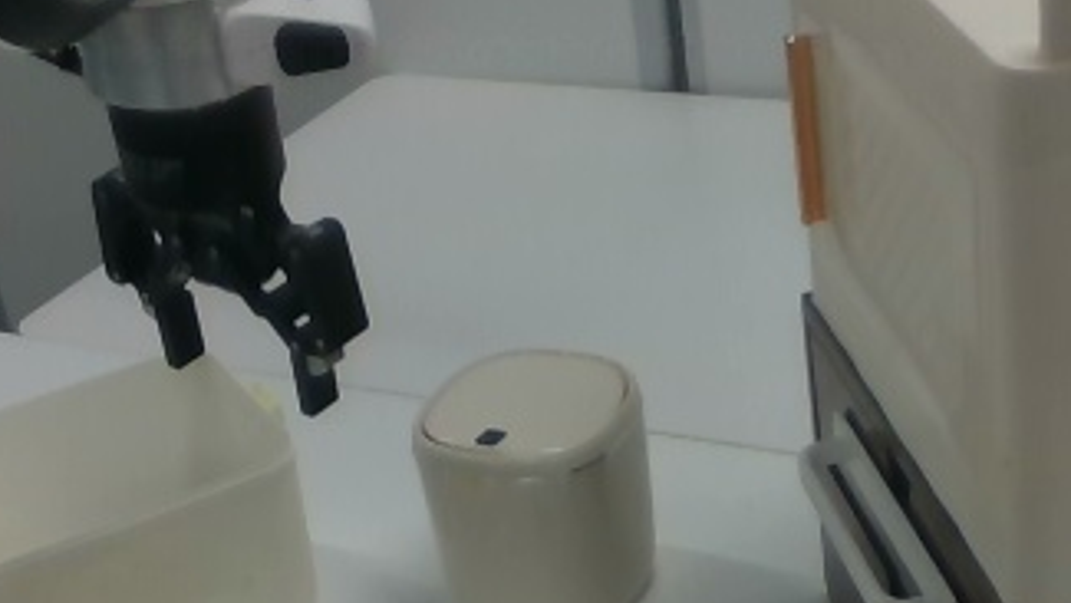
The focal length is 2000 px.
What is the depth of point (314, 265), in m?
0.919
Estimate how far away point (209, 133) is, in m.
0.891
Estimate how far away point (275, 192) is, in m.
0.930
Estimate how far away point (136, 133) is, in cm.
89.4
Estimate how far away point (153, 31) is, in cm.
85.3
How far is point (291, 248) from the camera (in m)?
0.914
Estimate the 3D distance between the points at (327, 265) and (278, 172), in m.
0.049
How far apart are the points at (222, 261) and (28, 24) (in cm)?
18.7
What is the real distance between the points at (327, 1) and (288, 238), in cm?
10.9
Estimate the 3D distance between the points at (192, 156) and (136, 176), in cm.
3.4
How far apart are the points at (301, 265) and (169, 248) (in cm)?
8.0
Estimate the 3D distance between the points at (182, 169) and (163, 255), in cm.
7.8
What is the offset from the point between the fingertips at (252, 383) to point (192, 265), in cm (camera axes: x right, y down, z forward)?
-2.1, -5.4, -4.5
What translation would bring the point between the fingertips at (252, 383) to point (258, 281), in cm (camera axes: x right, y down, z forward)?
1.4, -4.4, -6.0
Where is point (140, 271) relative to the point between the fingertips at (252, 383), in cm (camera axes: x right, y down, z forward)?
-5.5, -5.6, -0.6
